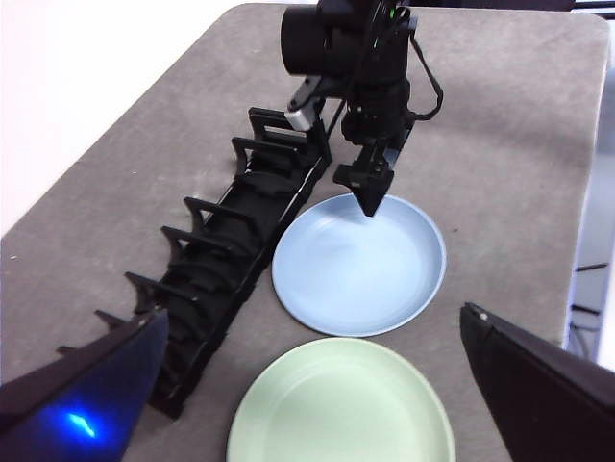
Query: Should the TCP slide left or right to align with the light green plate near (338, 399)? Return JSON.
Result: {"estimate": "right"}
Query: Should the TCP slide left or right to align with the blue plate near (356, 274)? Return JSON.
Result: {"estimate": "right"}
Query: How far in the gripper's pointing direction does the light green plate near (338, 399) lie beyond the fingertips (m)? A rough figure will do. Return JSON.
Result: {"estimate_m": 0.23}
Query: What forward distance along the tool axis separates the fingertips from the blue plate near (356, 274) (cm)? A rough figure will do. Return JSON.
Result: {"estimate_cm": 35}
